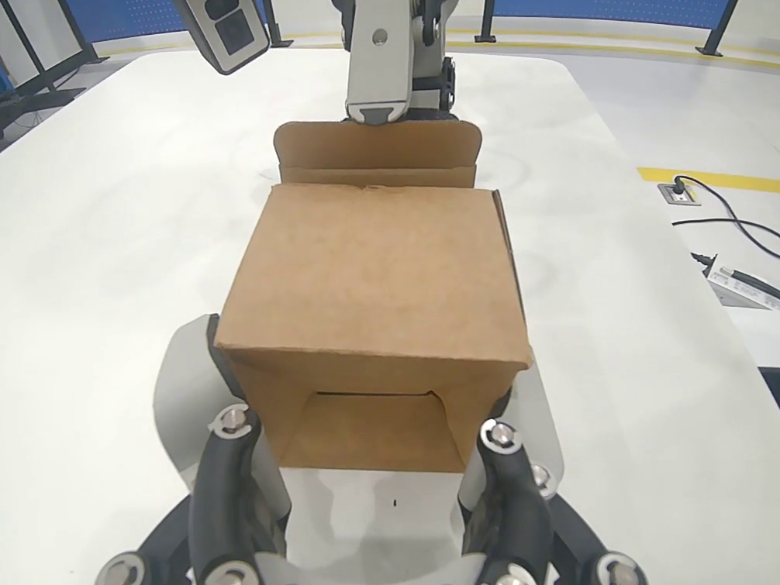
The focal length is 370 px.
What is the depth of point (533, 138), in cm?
33.3
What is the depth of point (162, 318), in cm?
20.5
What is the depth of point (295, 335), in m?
0.093
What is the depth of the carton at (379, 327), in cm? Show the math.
Real size ~ 8.0 cm
Edges: (219, 322), (527, 332)
Apparent size = sqrt((527 - 219)**2 + (332 - 322)**2) = 308 px
Depth = focal length * real size / apparent size = 370 * 8.0 / 308 = 9.6 cm
